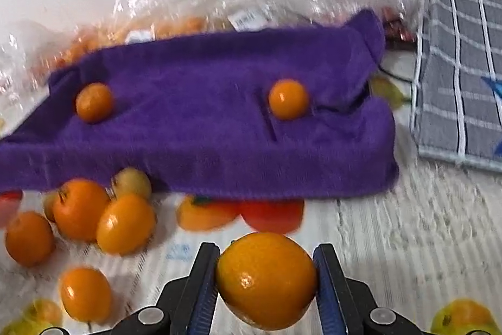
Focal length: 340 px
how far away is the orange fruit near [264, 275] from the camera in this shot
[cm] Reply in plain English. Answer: Measured from the camera, the orange fruit near [264, 275] is 9.9 centimetres away.
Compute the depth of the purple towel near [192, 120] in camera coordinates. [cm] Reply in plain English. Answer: The z-distance from the camera to the purple towel near [192, 120] is 28.8 centimetres.
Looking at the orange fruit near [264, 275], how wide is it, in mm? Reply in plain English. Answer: A gripper closing on the orange fruit near [264, 275] needs an opening of about 33 millimetres.
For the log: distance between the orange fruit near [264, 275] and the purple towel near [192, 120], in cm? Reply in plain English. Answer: Going straight from the orange fruit near [264, 275] to the purple towel near [192, 120] covers 21.3 centimetres.
